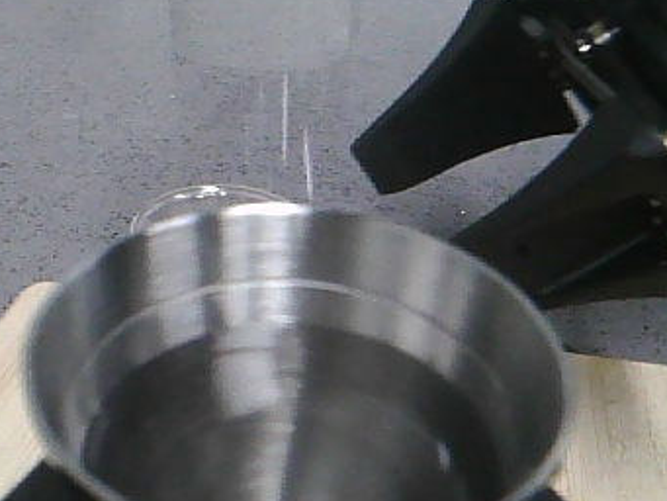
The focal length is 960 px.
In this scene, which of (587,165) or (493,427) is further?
(587,165)

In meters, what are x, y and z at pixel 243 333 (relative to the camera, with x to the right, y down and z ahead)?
(-0.010, 0.009, 0.111)

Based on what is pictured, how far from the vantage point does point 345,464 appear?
0.112m

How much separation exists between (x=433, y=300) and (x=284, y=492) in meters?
0.028

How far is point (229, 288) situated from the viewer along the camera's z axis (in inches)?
4.34

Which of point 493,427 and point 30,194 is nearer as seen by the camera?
point 493,427

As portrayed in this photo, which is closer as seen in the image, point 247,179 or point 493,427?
point 493,427

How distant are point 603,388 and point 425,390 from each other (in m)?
0.217

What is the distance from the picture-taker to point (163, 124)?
1.643 feet

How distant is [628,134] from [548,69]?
0.279ft

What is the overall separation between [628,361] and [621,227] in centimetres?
8.7

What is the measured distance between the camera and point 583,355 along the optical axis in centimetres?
32.3

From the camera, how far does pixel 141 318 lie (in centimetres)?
10.5

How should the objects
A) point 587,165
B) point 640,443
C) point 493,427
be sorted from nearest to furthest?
point 493,427 < point 587,165 < point 640,443

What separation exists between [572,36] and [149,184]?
0.222 meters

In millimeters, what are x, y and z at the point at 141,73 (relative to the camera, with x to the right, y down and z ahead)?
(-113, -104, 559)

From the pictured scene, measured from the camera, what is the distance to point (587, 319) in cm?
37.2

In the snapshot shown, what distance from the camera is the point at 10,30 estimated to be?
0.611 meters

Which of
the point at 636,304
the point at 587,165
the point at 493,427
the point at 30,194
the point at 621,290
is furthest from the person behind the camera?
the point at 30,194

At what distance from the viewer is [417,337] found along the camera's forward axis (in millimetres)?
108

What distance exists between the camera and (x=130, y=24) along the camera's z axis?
62.9 centimetres

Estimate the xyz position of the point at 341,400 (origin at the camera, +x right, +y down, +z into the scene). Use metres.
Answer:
(0.001, 0.017, 0.112)

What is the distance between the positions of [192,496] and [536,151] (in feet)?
1.359
